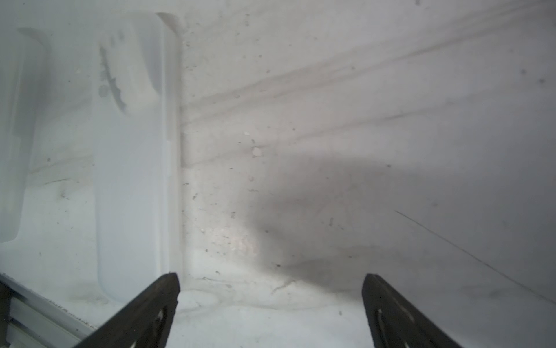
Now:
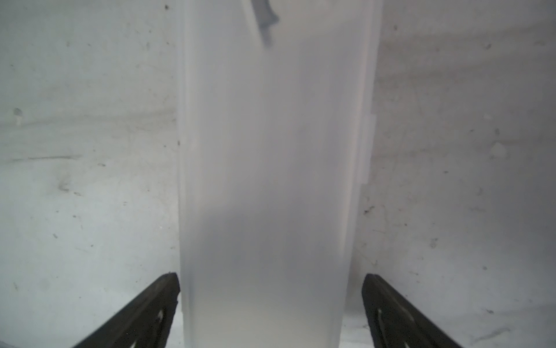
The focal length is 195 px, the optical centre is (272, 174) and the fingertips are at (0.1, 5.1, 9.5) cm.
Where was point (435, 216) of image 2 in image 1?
[230, 196]
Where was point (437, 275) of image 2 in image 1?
[239, 238]
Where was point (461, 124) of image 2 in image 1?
[233, 139]
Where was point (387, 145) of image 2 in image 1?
[198, 156]
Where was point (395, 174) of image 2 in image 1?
[205, 173]
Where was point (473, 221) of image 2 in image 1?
[253, 199]
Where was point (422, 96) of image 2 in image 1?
[211, 127]
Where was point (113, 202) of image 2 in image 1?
[81, 201]
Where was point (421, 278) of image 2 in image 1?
[231, 240]
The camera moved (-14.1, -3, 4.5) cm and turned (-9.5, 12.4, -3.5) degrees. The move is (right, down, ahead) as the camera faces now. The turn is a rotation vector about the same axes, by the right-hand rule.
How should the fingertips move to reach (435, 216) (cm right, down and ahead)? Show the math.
Same point in image 1: (230, 196)
Lens distortion: small
Without the rotation = (230, 196) rotated by (9.5, -12.4, 3.5) degrees = (183, 160)
Parallax in x = 183 - 435 = -252 px
Pixels from centre = 183 - 272 = -89 px
Depth = (focal length × move right - pixels from centre × move ahead) / parallax = (195 × (-14.1) - (-89) × 4.5) / (-252) = (-2749.5 - (-400.5)) / (-252) = -2349 / (-252) = 9.3 cm
Right of the camera = (x - centre x) × depth / focal length = (435 - 272) × 9.3 / 195 = 7.8 cm
Down from the camera = (y - centre y) × depth / focal length = (216 - 174) × 9.3 / 195 = 2.0 cm
From the fingertips = (right, down, depth) - fingertips = (7.8, 2.0, 9.3) - (0.1, 5.1, 9.5) = (7.7, -3.1, -0.2) cm
Would the fingertips close on that exact spot? no
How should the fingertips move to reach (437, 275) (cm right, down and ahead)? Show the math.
Same point in image 1: (239, 238)
Lens distortion: small
Without the rotation = (239, 238) rotated by (9.5, -12.4, 3.5) degrees = (192, 203)
Parallax in x = 192 - 437 = -245 px
Pixels from centre = 192 - 272 = -80 px
Depth = (focal length × move right - pixels from centre × move ahead) / parallax = (195 × (-14.1) - (-80) × 4.5) / (-245) = (-2749.5 - (-360)) / (-245) = -2389.5 / (-245) = 9.8 cm
Right of the camera ≈ 8.3 cm
Down from the camera ≈ 4.7 cm
From the fingertips = (right, down, depth) - fingertips = (8.3, 4.7, 9.8) - (0.1, 5.1, 9.5) = (8.2, -0.4, 0.3) cm
Would the fingertips close on that exact spot? no
